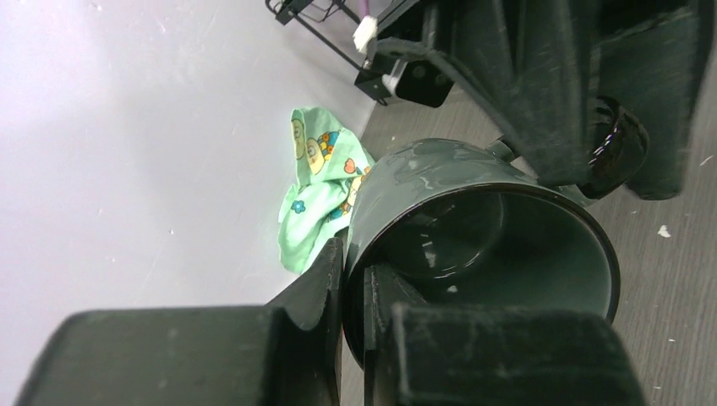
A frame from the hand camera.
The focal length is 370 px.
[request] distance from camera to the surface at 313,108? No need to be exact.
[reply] 67 cm
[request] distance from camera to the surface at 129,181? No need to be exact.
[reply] 55 cm
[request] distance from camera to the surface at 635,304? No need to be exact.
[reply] 28 cm
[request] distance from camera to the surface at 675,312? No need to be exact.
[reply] 26 cm
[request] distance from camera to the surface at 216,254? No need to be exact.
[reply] 62 cm
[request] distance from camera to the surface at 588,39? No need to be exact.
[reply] 10 cm
